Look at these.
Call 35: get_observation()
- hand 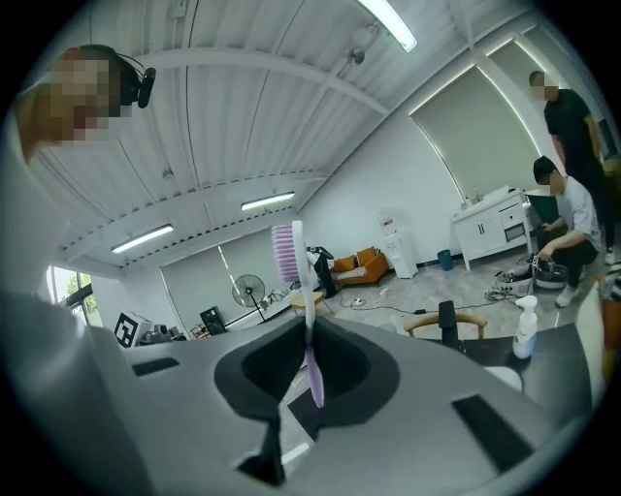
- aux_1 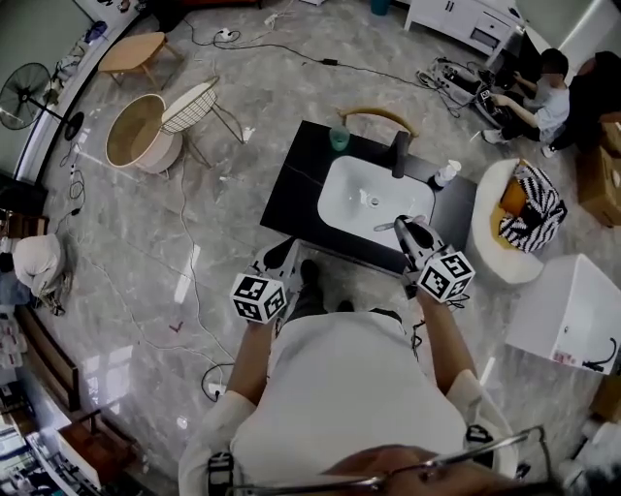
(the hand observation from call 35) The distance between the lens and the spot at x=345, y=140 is 8.0 feet.
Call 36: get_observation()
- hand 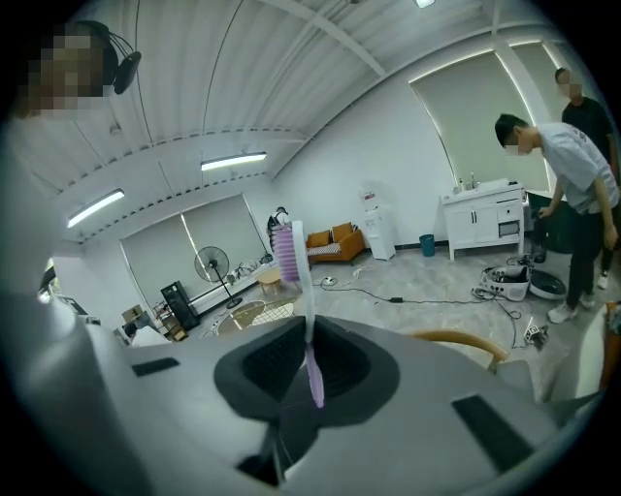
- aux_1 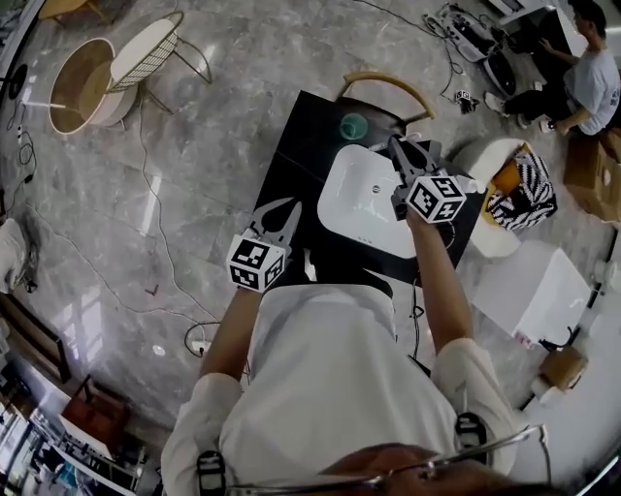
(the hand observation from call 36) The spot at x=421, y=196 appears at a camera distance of 5.9 feet.
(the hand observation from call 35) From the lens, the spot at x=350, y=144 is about 8.0 feet away.
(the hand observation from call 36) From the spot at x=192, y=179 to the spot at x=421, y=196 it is 13.8 feet.
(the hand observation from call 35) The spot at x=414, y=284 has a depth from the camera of 6.5 feet.
